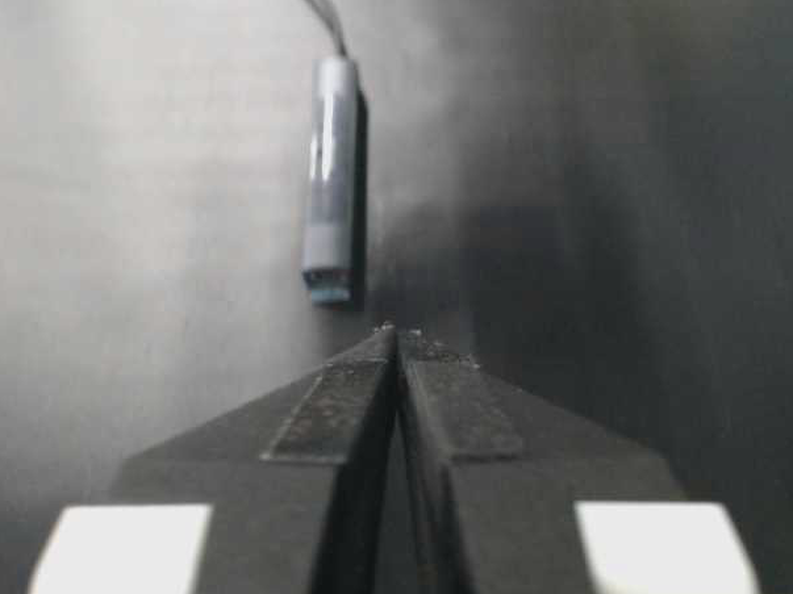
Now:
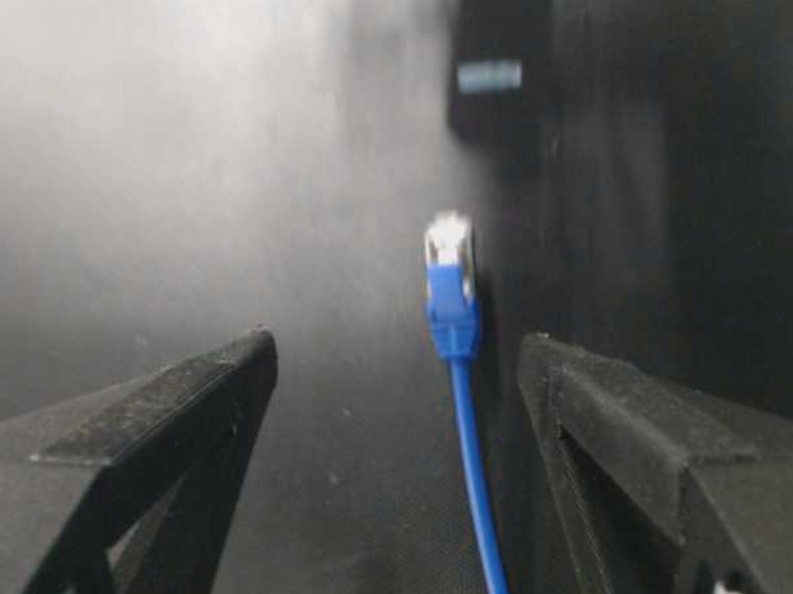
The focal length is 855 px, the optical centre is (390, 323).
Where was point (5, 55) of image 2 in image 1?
[16, 273]
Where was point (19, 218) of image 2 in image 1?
[19, 381]
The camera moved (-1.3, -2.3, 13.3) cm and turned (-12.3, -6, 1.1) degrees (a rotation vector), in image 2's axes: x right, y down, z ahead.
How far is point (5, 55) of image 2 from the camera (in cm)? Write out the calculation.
In image 1: (16, 273)
Lens distortion: small
Corrected for the turn = (16, 273) rotated by (12.3, 6, -1.1) degrees = (105, 96)
Shift in x = 105 - 5 = 100 px
Pixels from centre = 105 - 390 = -285 px
Depth = (focal length * move right - pixels from centre * move ahead) / shift = (855 * (-1.3) - (-285) * 13.3) / 100 = (-1111.5 - (-3790.5)) / 100 = 2679 / 100 = 26.8 cm
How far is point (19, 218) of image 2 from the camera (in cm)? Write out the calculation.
In image 1: (19, 381)
Lens distortion: small
Corrected for the turn = (19, 381) rotated by (12.3, 6, -1.1) degrees = (118, 204)
Shift in x = 118 - 19 = 99 px
Pixels from centre = 118 - 390 = -272 px
Depth = (focal length * move right - pixels from centre * move ahead) / shift = (855 * (-1.3) - (-272) * 13.3) / 99 = (-1111.5 - (-3617.6)) / 99 = 2506.1 / 99 = 25.3 cm
